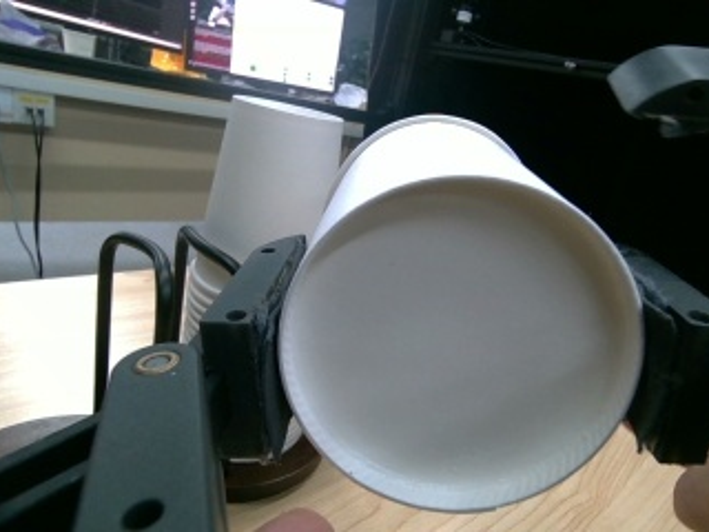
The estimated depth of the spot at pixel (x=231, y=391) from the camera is 8 centimeters.
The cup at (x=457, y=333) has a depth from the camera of 8 centimeters.
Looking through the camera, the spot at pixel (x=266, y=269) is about 9 centimeters away.
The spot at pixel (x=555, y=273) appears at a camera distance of 8 centimeters.
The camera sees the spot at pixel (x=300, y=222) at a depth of 23 centimeters.
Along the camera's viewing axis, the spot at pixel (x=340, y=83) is 219 centimeters out.
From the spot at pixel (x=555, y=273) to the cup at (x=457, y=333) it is 2 centimeters.
